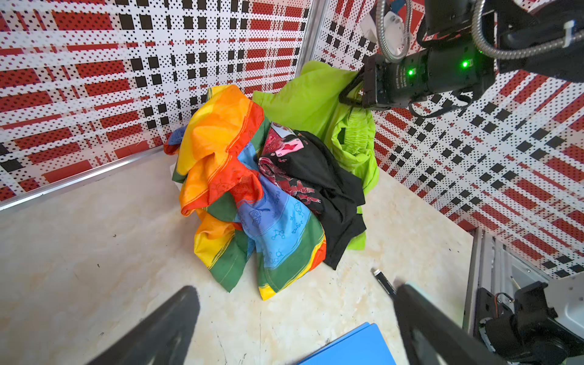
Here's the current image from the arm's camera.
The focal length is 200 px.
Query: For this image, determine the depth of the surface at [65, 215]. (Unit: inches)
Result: 13.8 inches or so.
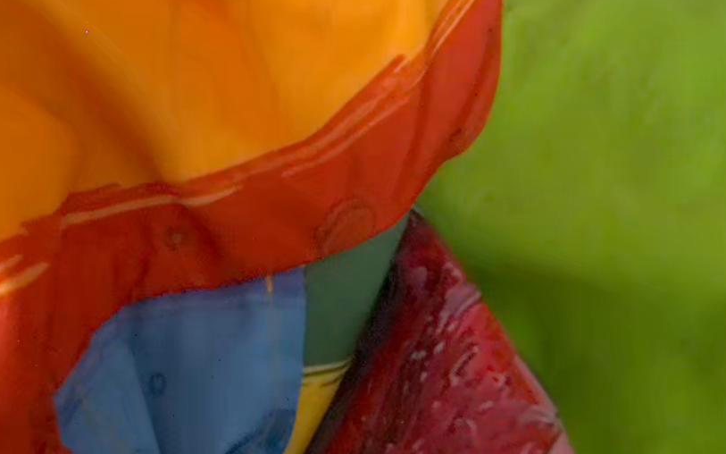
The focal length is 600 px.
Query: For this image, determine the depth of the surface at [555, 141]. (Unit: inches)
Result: 5.7 inches or so.
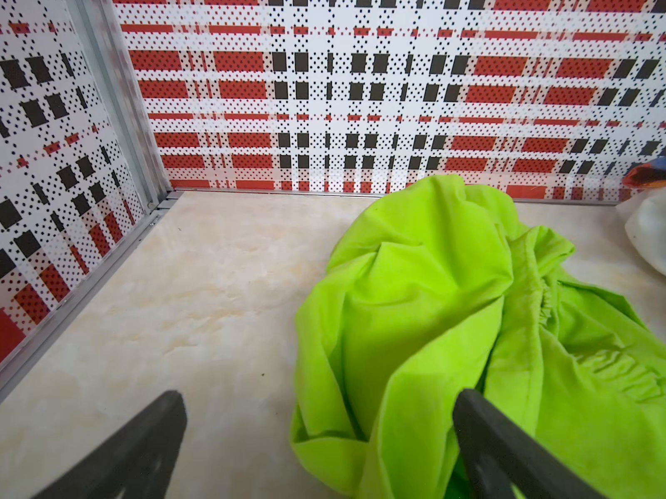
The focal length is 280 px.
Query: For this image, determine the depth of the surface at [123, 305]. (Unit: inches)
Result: 10.4 inches or so.
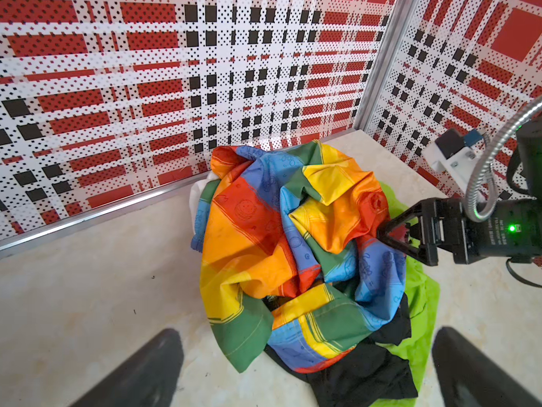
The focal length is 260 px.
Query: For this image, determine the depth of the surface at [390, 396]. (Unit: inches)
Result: 13.1 inches or so.
